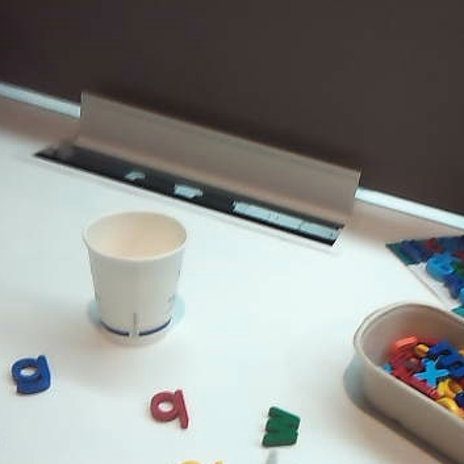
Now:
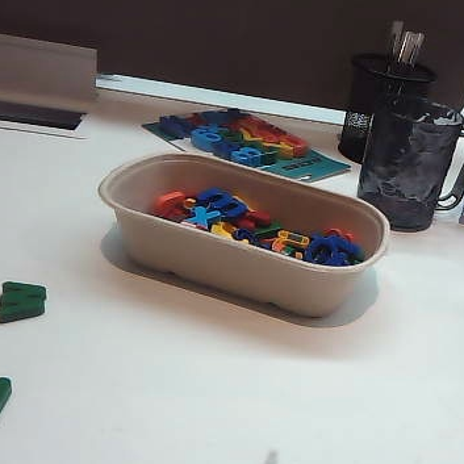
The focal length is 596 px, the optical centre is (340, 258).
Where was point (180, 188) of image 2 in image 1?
[415, 334]
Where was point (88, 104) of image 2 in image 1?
[345, 215]
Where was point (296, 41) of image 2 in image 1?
out of view
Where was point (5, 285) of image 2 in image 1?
[271, 410]
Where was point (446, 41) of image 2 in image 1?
out of view
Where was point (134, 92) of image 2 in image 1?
[384, 206]
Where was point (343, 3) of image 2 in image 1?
out of view
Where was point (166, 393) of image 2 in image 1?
out of view
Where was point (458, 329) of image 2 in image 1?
out of view
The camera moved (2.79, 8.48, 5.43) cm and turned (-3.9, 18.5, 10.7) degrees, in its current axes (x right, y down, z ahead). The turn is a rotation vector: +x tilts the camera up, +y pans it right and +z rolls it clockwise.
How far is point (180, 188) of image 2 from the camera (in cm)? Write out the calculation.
Match in image 1: (415, 334)
Lens distortion: small
Corrected for the turn = (415, 334) rotated by (3.9, -18.5, -10.7) degrees = (231, 296)
Disparity in y = 296 − 188 = 108 px
Pixels from centre = 296 − 258 = 38 px
Depth = (focal length × move down − pixels from centre × move ahead) ÷ disparity = (596 × 8.48 − 38 × 5.43) ÷ 108 = (5054.08 − 206.34) ÷ 108 = 4847.74 ÷ 108 = 44.9 cm
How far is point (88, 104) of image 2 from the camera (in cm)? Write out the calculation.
Match in image 1: (345, 215)
Lens distortion: small
Corrected for the turn = (345, 215) rotated by (3.9, -18.5, -10.7) degrees = (134, 189)
Disparity in y = 189 − 104 = 85 px
Pixels from centre = 189 − 258 = -69 px
Depth = (focal length × move down − pixels from centre × move ahead) ÷ disparity = (596 × 8.48 − (-69) × 5.43) ÷ 85 = (5054.08 − (-374.67)) ÷ 85 = 5428.75 ÷ 85 = 63.9 cm
